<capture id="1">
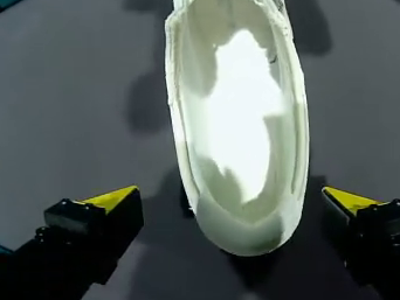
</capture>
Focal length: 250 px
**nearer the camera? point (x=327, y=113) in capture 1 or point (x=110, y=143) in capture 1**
point (x=327, y=113) in capture 1

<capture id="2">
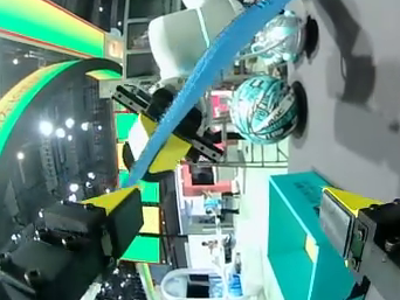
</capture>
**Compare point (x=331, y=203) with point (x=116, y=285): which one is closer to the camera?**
point (x=331, y=203)

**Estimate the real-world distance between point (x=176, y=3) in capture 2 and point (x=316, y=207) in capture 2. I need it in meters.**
about 2.26 meters

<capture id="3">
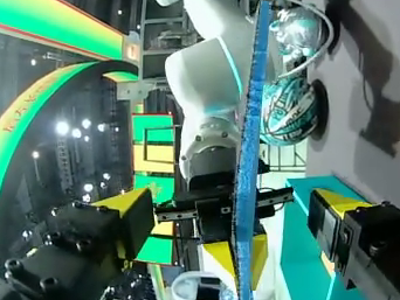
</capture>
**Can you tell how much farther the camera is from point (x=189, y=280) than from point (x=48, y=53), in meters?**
about 1.39 meters

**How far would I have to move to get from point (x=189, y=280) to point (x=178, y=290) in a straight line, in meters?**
about 0.46 meters

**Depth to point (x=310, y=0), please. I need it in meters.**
about 0.68 meters

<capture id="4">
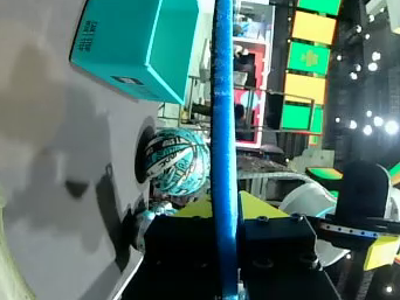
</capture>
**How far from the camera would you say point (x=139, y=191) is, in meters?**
about 0.86 meters

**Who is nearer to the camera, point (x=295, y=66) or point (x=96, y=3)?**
point (x=96, y=3)

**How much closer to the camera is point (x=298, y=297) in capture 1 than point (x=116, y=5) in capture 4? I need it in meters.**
0.13 meters

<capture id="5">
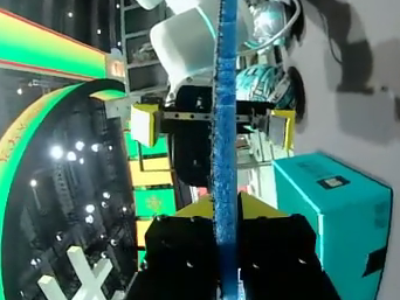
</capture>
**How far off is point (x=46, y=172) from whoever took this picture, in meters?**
about 4.64 meters

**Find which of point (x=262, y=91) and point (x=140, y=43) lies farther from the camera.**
point (x=140, y=43)

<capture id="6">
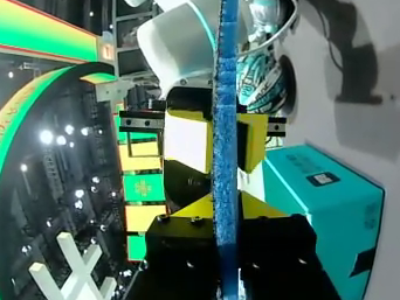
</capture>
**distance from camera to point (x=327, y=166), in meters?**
about 0.48 meters

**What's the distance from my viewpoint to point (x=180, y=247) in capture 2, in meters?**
about 6.91 meters

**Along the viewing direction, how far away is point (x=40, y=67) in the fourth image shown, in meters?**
about 0.28 meters

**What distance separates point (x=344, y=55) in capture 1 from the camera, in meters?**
about 0.21 meters

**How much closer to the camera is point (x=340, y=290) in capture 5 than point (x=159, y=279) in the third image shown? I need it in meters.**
6.62 meters

